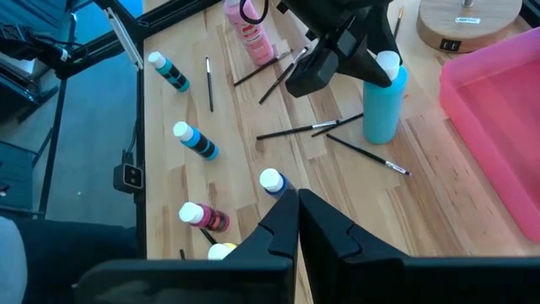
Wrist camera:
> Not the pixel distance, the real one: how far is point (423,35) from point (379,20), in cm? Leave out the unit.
24.4
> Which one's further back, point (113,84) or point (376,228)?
point (113,84)
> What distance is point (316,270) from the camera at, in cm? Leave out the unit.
7.7
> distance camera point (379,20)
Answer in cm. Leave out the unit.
28.4
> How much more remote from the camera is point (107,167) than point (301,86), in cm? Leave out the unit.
148.3
